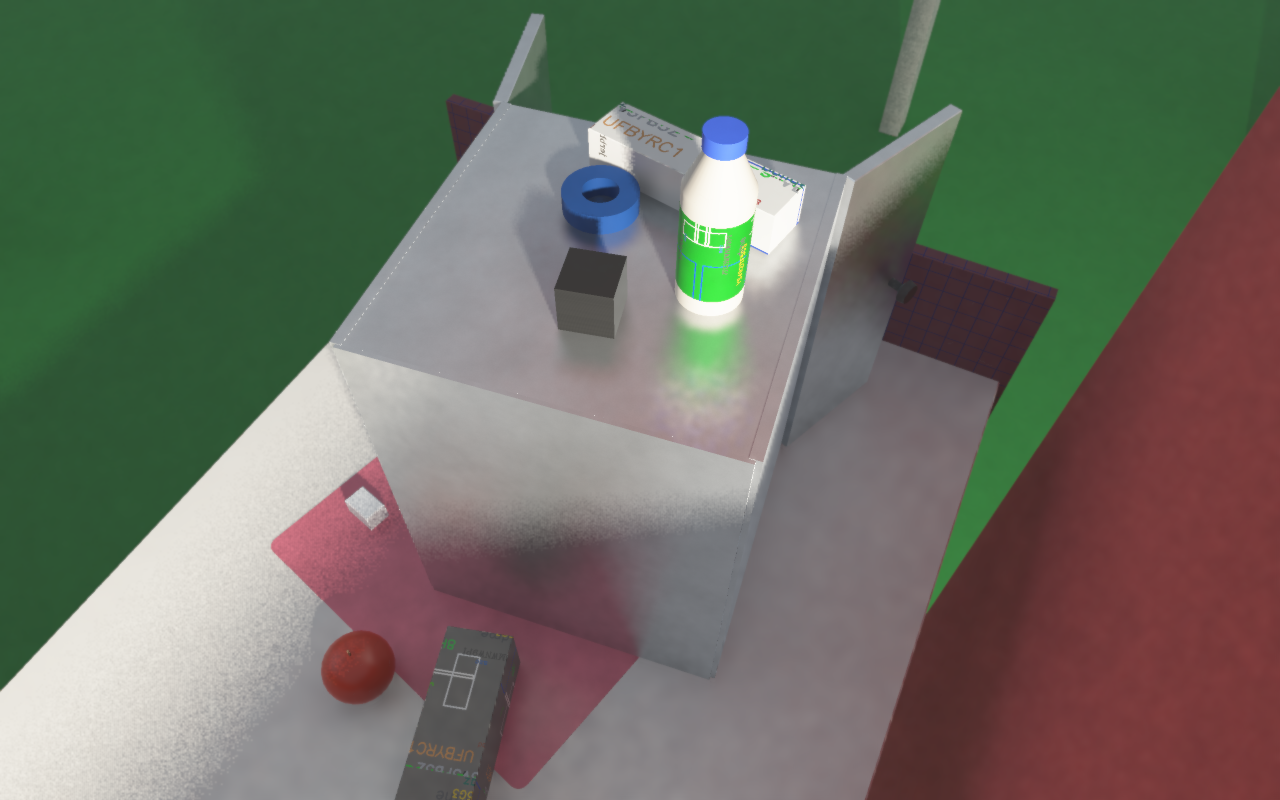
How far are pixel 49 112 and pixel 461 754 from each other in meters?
3.045

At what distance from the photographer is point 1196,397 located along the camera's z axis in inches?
26.84

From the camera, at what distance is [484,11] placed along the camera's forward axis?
331.3 cm

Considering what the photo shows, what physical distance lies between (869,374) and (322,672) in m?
0.750

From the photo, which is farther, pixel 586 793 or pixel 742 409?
pixel 586 793

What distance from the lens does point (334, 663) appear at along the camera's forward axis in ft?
2.868

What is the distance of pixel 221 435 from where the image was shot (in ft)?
7.027

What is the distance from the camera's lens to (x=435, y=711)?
2.747 ft

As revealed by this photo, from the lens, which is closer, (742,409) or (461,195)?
(742,409)

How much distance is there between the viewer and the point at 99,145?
281.0cm

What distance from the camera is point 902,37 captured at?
3.233 m

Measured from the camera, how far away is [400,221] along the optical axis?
260.9cm

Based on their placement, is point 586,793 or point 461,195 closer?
point 461,195

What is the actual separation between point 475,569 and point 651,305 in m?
0.378

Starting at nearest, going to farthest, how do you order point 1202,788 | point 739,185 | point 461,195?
point 1202,788 → point 739,185 → point 461,195

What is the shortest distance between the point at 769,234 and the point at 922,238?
2053 millimetres

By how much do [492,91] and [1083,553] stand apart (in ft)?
8.729

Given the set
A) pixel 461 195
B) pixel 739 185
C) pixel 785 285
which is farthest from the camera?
pixel 461 195

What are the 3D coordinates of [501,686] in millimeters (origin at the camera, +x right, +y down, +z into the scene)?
(-136, 281, 859)

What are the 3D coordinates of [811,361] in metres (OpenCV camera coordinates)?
(0.192, -0.043, 0.979)

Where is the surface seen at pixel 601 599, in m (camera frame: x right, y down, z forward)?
(-0.038, 0.195, 0.858)

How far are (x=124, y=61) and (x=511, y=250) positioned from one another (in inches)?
122.85

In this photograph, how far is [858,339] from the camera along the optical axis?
1043 mm
